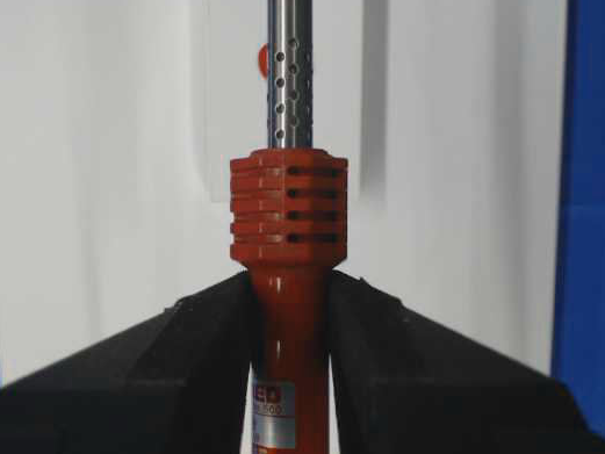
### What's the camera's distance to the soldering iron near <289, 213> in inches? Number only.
5.8

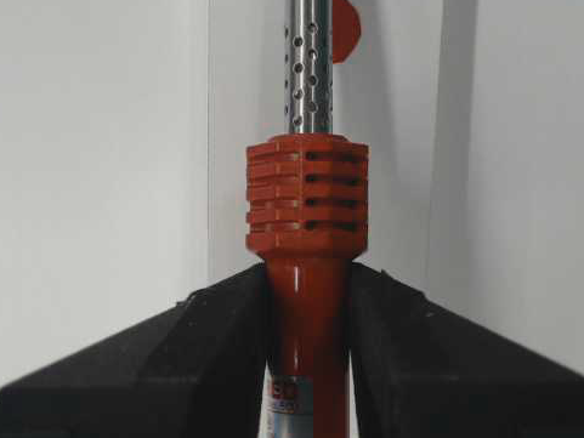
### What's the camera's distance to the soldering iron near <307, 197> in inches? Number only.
5.7

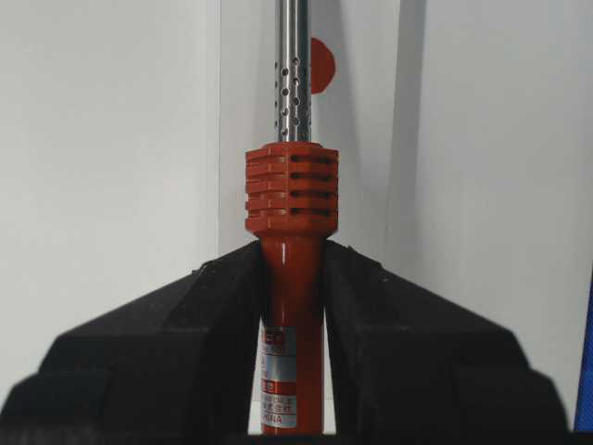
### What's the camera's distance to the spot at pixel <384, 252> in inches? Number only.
8.6

